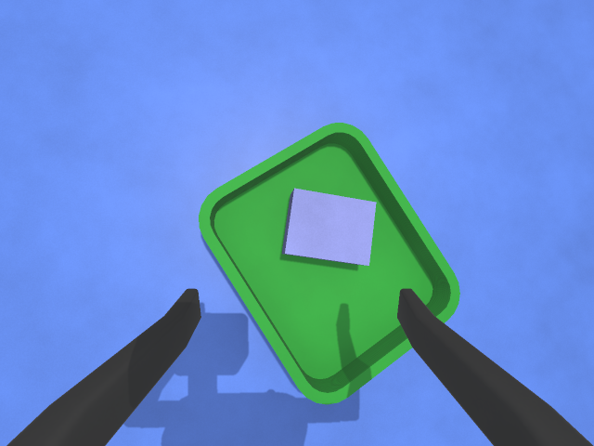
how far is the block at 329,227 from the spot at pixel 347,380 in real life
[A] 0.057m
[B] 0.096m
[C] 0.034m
[B] 0.096m
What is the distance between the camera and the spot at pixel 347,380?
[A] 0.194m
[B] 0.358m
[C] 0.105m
[A] 0.194m
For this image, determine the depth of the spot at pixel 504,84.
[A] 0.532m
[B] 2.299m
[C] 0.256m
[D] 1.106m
[C] 0.256m
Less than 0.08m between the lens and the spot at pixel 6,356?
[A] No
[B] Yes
[A] No
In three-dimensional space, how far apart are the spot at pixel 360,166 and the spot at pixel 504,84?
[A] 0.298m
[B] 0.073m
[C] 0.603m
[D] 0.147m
[D] 0.147m
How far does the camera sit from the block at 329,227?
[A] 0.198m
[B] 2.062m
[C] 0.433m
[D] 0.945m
[A] 0.198m
